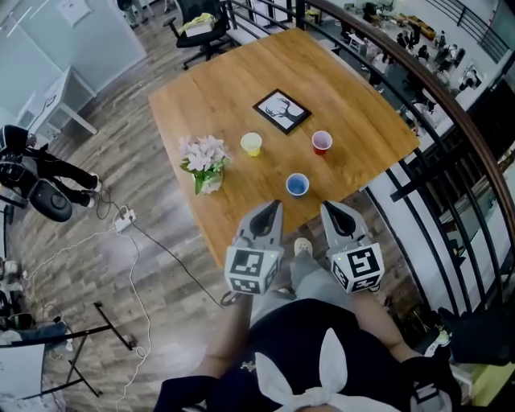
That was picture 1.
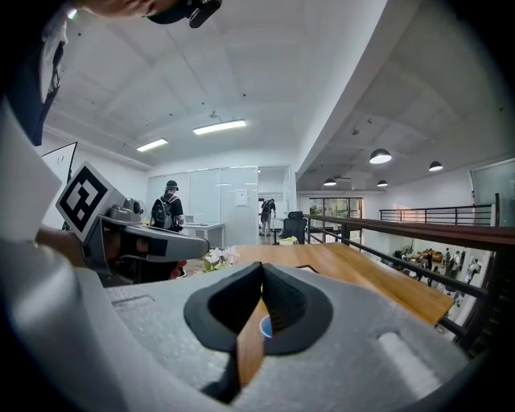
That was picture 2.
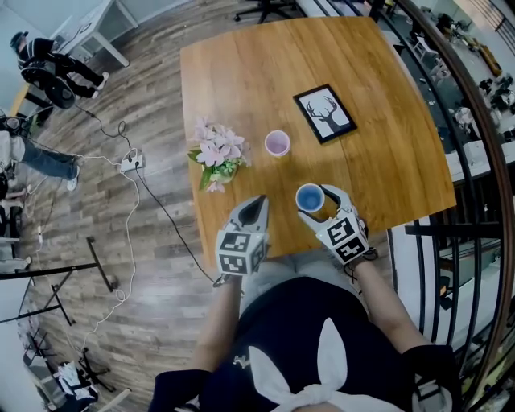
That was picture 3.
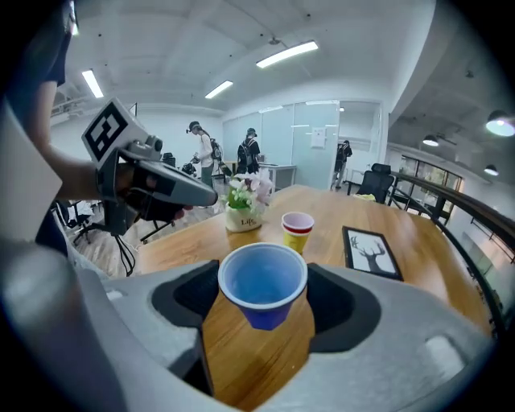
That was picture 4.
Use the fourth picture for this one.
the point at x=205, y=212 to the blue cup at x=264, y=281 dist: 228 cm
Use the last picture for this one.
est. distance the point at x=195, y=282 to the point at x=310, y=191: 83 cm
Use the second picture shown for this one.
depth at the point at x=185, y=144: 360 cm
